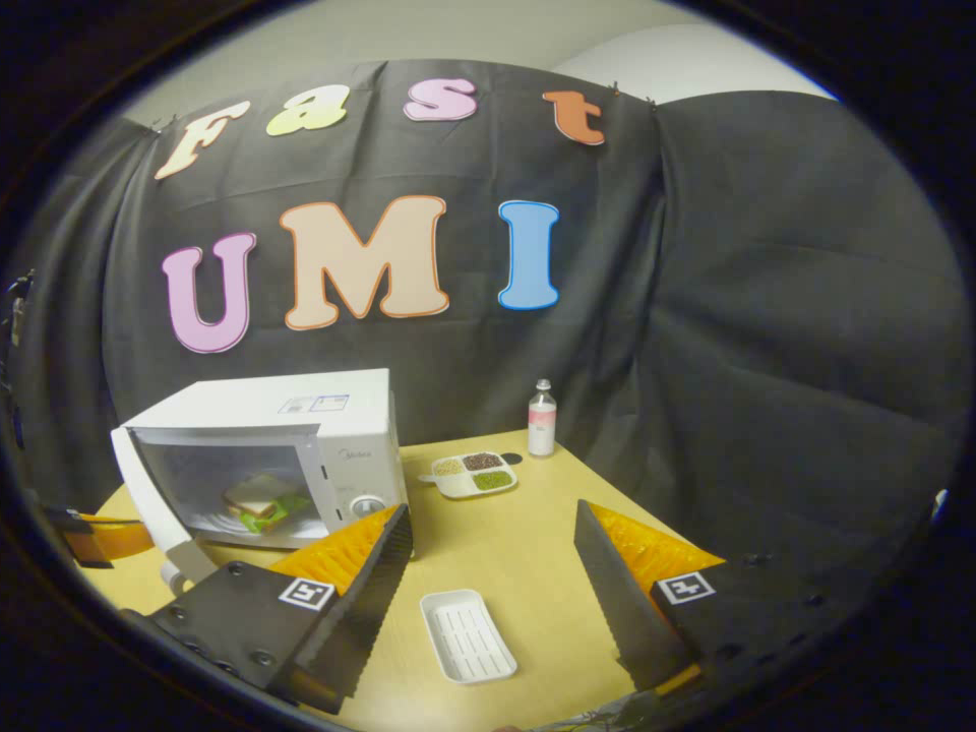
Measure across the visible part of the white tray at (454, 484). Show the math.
True span: about 18.0 cm
Opposite edges: (424, 481), (511, 469)
Apparent span = sqrt((511 - 424)^2 + (481 - 469)^2) = 88 px
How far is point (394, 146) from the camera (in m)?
0.555
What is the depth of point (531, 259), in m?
0.733
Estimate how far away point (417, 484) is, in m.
0.621
